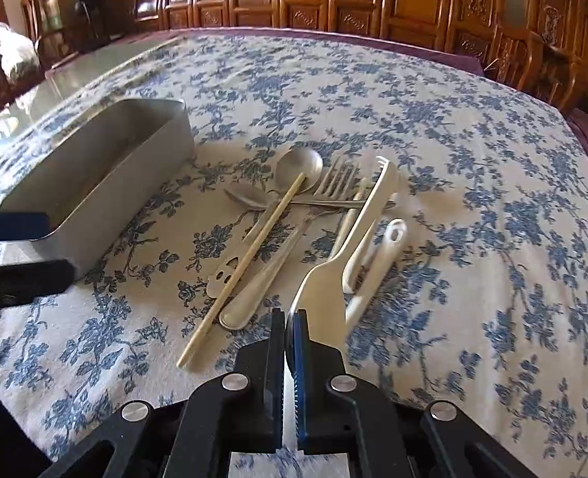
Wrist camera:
The camera depth at the surface at column 266, row 148 is 12.7 inches.
The metal tray seen at column 109, row 182 appears at a camera distance of 8.6 inches.
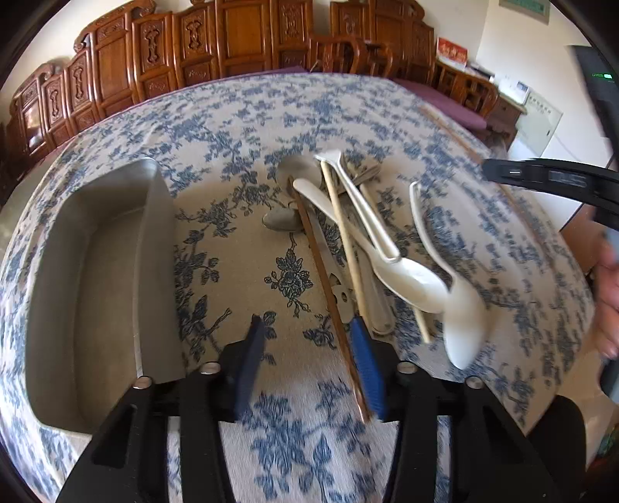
The camera depth at the dark brown chopstick seen at column 317, row 255 is 6.8 inches.
The surface at column 379, row 290 appears at a camera distance of 6.4 inches.
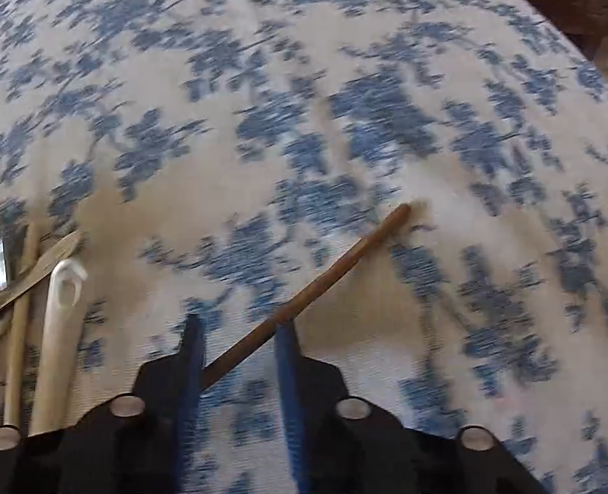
The camera depth at the surface at column 498, row 95 is 7.8 inches.
The surface at column 159, row 64 appears at a camera distance of 8.1 inches.
